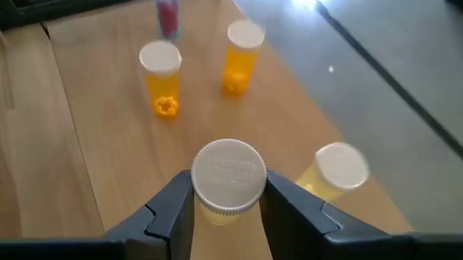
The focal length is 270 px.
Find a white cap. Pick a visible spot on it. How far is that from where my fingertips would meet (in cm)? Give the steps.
Where the fingertips would meet: pixel (230, 179), depth ≈ 10.9 cm
White cap: pixel (228, 167), depth ≈ 9.5 cm
Ahead = object depth − fingertip depth = 9.5 − 10.9 = -1.4 cm
Right of the fingertips ≈ -0.2 cm
Down from the fingertips ≈ -0.7 cm
Total distance = √(ahead² + right² + down²) = √((-1.4)² + (-0.2)² + (-0.7)²) = 1.6 cm
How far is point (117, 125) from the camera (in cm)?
22.0
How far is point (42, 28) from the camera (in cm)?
47.3
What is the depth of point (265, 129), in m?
0.23
